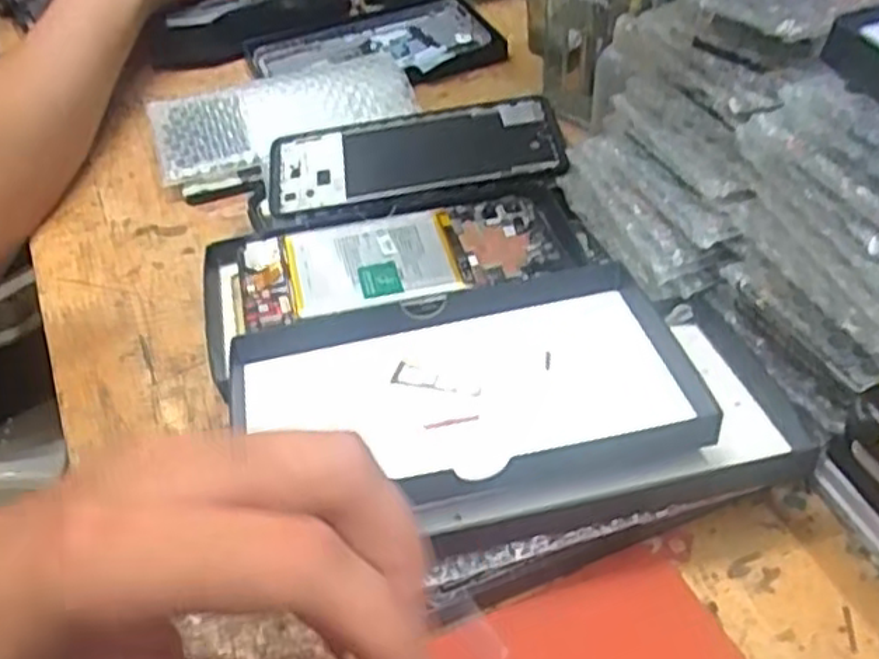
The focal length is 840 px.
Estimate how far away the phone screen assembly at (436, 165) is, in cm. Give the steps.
Edges: (266, 182), (560, 133)
Actual size ~ 16.6 cm
Apparent size = sqrt((560 - 266)**2 + (182 - 133)**2) = 298 px
Distance = focal length * actual size / apparent size = 840 * 16.6 / 298 = 46.8 cm
